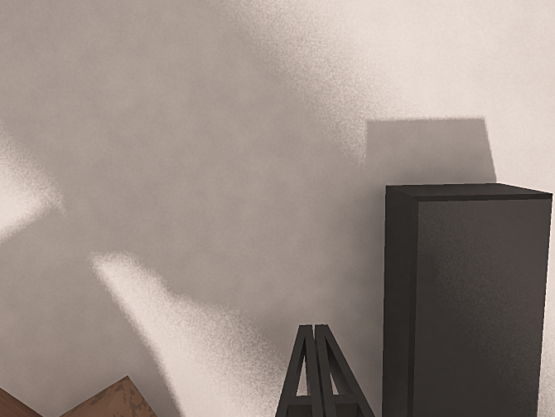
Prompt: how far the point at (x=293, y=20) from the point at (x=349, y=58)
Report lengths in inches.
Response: 0.7in

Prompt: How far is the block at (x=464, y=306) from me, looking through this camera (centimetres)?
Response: 10.5cm

